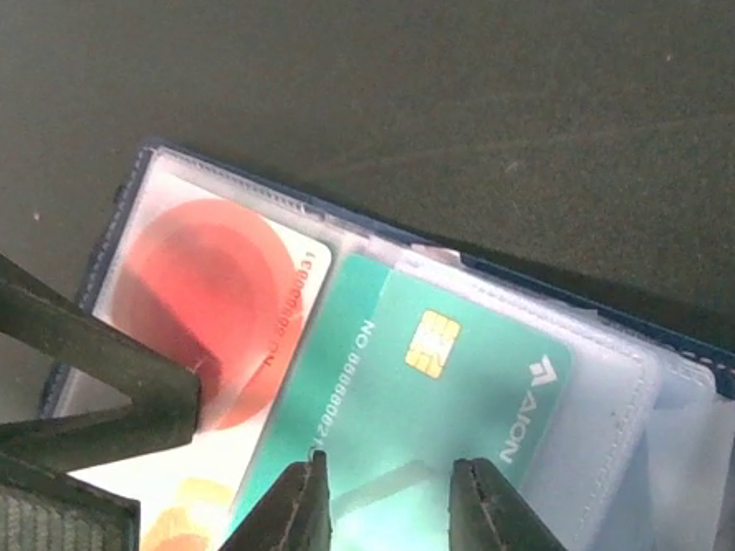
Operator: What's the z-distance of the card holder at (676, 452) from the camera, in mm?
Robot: ~102 mm
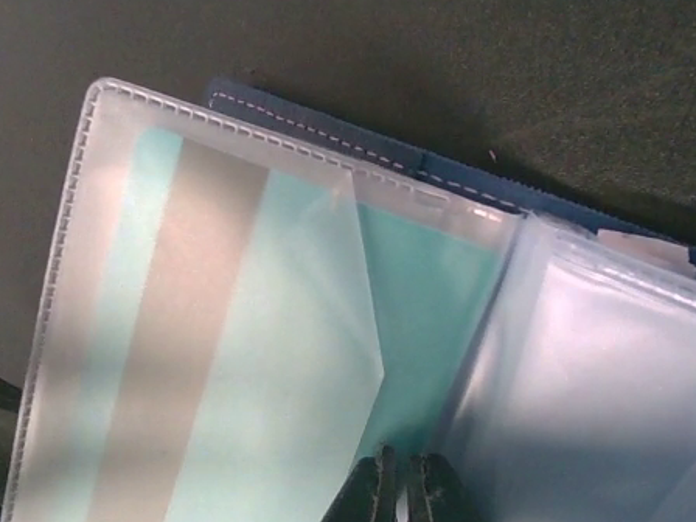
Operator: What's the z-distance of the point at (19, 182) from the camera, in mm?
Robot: ~202 mm
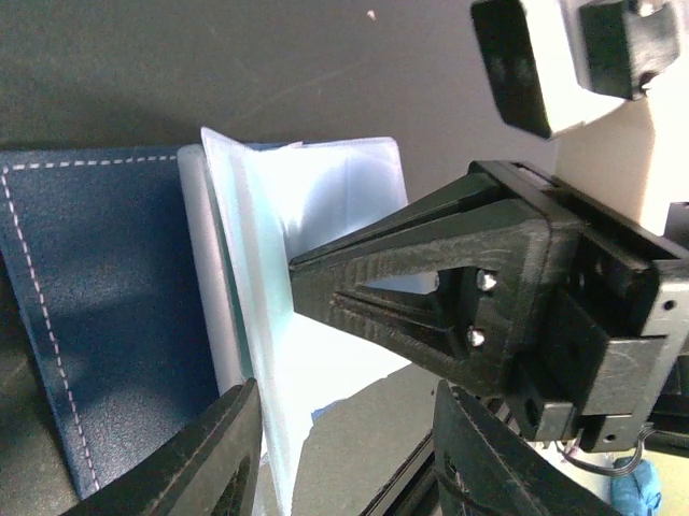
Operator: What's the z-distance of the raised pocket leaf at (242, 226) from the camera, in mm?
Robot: ~112 mm
